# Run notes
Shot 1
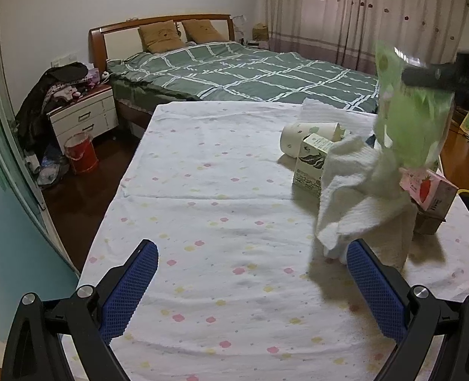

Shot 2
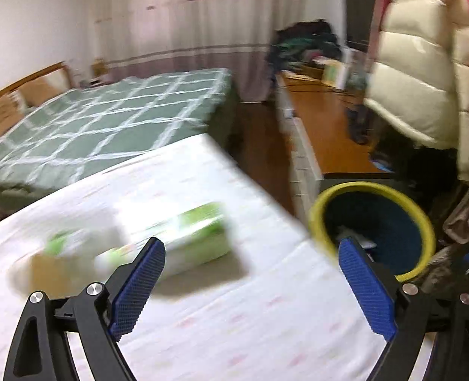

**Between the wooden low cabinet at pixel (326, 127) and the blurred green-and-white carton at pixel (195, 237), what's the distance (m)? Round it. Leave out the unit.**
0.9

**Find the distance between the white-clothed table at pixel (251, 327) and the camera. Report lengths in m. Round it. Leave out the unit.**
0.2

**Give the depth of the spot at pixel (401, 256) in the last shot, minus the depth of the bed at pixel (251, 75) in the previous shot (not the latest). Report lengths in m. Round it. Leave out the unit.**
-1.1

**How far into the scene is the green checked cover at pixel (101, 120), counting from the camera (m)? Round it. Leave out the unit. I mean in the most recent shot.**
1.2

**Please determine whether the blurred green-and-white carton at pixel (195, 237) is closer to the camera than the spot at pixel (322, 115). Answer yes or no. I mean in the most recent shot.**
yes

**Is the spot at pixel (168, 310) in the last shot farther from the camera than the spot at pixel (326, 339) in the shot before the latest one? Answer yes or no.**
yes

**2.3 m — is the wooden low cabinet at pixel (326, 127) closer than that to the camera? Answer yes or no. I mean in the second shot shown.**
yes

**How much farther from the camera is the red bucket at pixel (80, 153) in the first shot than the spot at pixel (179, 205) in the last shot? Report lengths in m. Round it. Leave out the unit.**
1.1

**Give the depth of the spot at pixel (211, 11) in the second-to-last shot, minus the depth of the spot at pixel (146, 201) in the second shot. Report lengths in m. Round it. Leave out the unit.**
2.0

